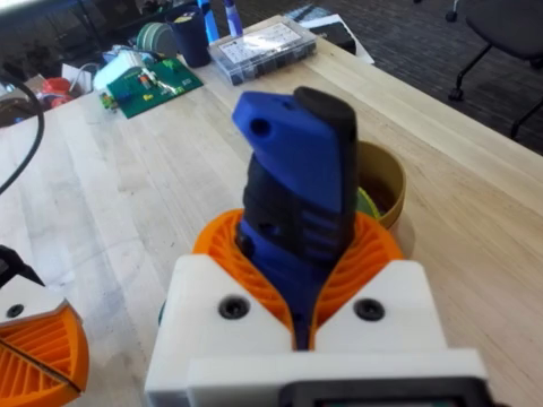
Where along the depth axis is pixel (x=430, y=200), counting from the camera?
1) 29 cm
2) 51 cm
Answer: 2
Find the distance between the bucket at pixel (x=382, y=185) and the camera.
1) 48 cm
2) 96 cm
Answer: 1
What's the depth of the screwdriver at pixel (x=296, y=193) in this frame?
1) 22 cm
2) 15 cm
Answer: 2
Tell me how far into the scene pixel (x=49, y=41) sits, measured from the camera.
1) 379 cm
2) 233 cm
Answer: 2
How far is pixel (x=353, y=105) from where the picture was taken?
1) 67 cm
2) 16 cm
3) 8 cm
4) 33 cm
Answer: 1
